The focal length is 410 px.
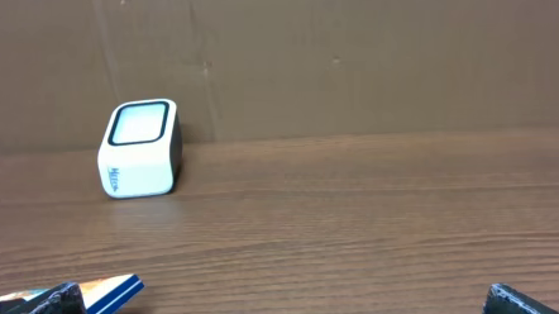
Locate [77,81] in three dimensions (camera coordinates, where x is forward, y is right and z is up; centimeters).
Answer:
(63.4, -31.3, 11.7)

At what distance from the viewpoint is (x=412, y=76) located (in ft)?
1.930

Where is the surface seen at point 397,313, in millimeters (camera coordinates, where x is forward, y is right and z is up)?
(313, 91, -120)

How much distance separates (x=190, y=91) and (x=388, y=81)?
0.973ft

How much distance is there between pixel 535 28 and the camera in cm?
54.6

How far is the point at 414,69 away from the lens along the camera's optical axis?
58.3cm

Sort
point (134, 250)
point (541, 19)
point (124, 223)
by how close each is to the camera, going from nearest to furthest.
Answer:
point (134, 250)
point (124, 223)
point (541, 19)

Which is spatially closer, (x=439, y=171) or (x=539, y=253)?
(x=539, y=253)

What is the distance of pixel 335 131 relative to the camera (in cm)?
63.5

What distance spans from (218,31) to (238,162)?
0.622 feet

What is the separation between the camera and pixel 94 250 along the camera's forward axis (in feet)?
1.397

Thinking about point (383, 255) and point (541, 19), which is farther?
point (541, 19)

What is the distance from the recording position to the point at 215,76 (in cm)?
61.3

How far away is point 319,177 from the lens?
518 millimetres

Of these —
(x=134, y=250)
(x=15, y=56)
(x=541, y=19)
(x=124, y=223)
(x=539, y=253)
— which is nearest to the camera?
(x=539, y=253)

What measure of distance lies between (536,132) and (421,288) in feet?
1.229

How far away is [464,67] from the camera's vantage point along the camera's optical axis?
1.893 ft

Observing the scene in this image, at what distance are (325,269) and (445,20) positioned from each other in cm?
38.6

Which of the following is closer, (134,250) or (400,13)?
(134,250)

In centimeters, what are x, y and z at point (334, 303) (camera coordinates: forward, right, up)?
(33.0, 4.4, -11.7)

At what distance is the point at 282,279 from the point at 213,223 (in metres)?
0.121

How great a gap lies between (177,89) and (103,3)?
15.6cm

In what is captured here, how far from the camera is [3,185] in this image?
588 mm
